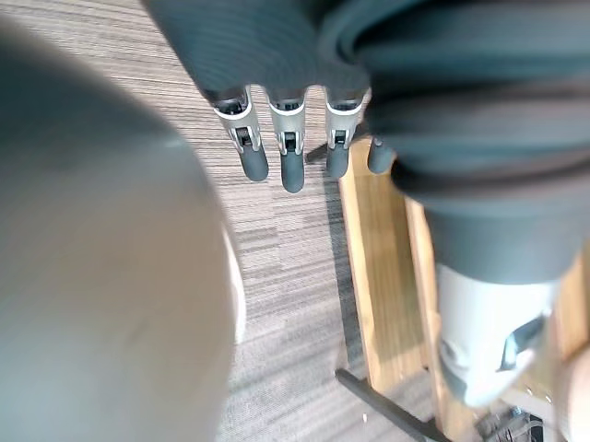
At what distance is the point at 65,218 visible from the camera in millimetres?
123

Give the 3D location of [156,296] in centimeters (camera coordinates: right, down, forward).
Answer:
(-7.4, 3.4, 14.2)

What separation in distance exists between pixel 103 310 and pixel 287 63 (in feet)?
0.409

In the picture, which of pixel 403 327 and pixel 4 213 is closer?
pixel 4 213

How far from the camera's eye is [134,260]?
0.452 feet

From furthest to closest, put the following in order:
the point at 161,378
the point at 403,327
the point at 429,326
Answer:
the point at 403,327 → the point at 429,326 → the point at 161,378

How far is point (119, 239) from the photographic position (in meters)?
0.135

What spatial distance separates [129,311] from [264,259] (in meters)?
0.460

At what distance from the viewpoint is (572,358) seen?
290 mm

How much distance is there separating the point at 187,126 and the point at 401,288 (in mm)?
562

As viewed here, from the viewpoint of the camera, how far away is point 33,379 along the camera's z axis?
10.3 centimetres

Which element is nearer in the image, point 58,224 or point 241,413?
point 58,224

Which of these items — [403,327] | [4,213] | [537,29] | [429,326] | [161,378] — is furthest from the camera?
[403,327]

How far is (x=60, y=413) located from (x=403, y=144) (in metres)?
0.152

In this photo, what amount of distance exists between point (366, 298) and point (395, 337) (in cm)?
12.1

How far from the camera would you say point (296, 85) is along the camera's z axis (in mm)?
76

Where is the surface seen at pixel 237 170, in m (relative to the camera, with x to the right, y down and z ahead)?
(-0.133, -0.117, 0.565)

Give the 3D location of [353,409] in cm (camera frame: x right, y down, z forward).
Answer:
(12.5, 44.9, 69.2)

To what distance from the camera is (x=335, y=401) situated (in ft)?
2.184

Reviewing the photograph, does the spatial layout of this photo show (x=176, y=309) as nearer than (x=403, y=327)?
Yes

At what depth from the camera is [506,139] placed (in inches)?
1.78

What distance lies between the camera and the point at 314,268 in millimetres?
651

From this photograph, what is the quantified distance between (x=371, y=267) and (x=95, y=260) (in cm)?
54.2
